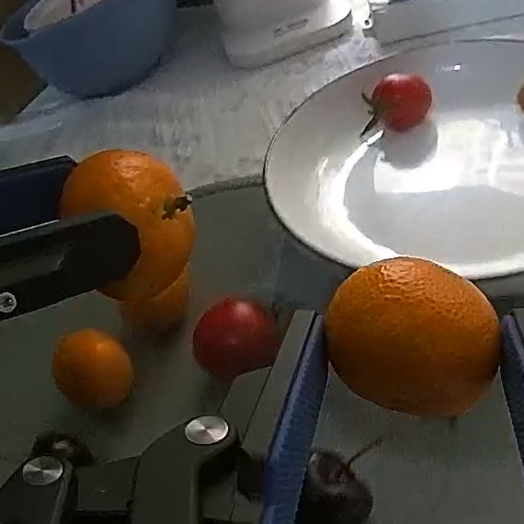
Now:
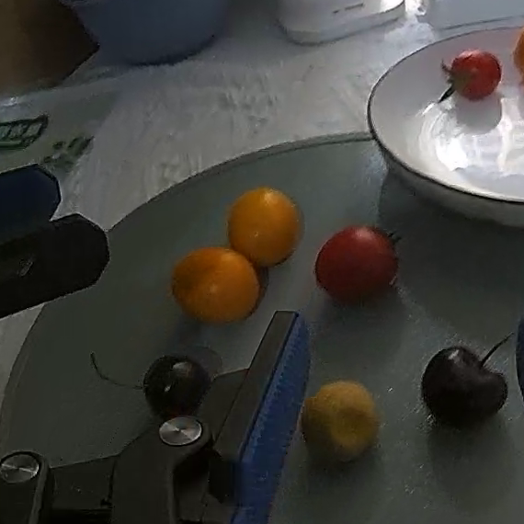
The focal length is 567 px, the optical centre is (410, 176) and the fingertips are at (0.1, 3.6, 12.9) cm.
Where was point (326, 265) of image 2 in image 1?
[202, 341]
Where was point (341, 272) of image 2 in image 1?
[215, 351]
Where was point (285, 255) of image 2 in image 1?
[177, 322]
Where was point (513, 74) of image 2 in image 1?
[447, 98]
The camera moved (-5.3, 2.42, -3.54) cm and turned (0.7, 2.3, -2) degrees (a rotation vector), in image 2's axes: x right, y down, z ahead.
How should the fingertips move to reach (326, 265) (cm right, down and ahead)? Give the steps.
Same point in image 1: (202, 341)
Lens distortion: too large to triangulate
Depth ≈ 22.3 cm
Right of the camera = (x - centre x) × depth / focal length = (326 - 410) × 22.3 / 567 = -3.3 cm
Down from the camera = (y - centre y) × depth / focal length = (265 - 176) × 22.3 / 567 = 3.5 cm
From the fingertips = (right, down, depth) - fingertips = (-3.3, 3.5, 22.3) - (0.1, 3.6, 12.9) = (-3.4, -0.1, 9.4) cm
Between the fingers? no
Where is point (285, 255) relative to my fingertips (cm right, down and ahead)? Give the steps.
Same point in image 1: (177, 322)
Lens distortion: too large to triangulate
Depth ≈ 24.6 cm
Right of the camera ≈ -5.6 cm
Down from the camera ≈ 3.5 cm
From the fingertips = (right, down, depth) - fingertips = (-5.6, 3.5, 24.6) - (0.1, 3.6, 12.9) = (-5.7, -0.1, 11.7) cm
Between the fingers? no
